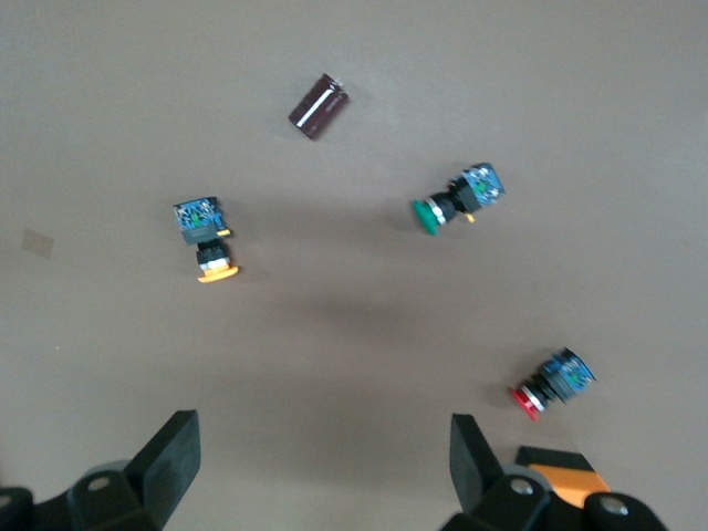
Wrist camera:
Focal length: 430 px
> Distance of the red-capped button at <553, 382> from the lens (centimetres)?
43.4 centimetres
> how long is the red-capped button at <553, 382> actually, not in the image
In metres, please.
0.077 metres
